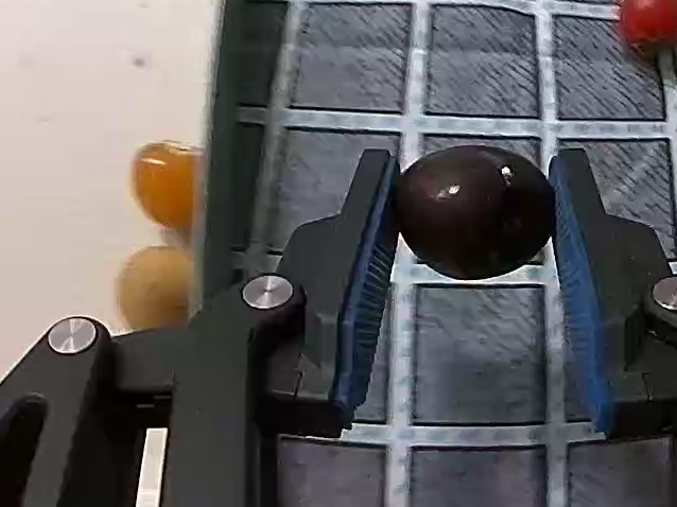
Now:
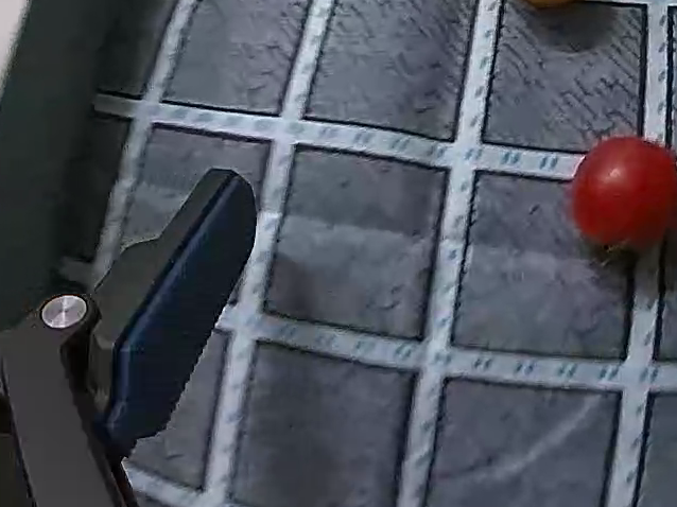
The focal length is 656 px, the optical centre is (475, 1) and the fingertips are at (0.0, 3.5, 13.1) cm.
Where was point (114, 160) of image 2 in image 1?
[276, 32]
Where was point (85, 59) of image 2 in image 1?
out of view
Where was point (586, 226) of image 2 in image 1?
[632, 34]
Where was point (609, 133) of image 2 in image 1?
out of view
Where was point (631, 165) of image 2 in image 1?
out of view
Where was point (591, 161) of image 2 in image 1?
out of view
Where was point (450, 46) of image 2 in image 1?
out of view
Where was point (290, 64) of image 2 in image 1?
out of view
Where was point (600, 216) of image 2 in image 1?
[642, 24]
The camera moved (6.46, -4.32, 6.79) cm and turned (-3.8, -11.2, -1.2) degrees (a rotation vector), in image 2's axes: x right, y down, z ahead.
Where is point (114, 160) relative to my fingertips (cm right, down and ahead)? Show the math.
In image 1: (276, 32)
Lens distortion: too large to triangulate
Estimated depth ≈ 13.6 cm
Right of the camera ≈ -8.6 cm
Down from the camera ≈ 3.8 cm
Offset = (right, down, depth) - fingertips = (-8.6, 3.8, 13.6) - (0.0, 3.5, 13.1) = (-8.6, 0.3, 0.5) cm
Between the fingers? no
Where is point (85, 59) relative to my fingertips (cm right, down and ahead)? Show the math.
In image 1: out of view, so can't triangulate
Estimated depth ≈ 14.2 cm
Right of the camera ≈ -9.7 cm
Down from the camera ≈ 1.5 cm
Offset = (right, down, depth) - fingertips = (-9.7, 1.5, 14.2) - (0.0, 3.5, 13.1) = (-9.7, -2.0, 1.1) cm
Between the fingers? no
